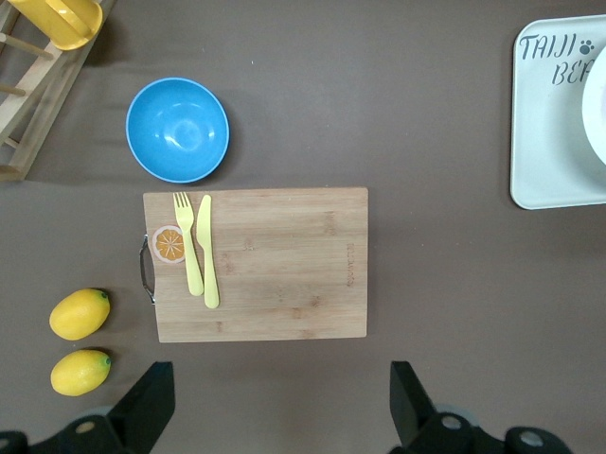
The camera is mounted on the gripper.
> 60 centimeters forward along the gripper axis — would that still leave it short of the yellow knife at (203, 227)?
no
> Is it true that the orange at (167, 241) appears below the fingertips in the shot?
No.
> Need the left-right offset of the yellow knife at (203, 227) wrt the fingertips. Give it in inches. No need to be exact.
6 inches to the left to line up with the yellow knife at (203, 227).
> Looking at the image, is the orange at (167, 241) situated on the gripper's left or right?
left
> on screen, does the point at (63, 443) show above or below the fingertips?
The point at (63, 443) appears below the fingertips in the frame.
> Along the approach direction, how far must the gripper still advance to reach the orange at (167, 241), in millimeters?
382 millimeters or so.
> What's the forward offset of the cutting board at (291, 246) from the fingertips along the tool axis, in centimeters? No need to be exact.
That'd be 39 centimeters.
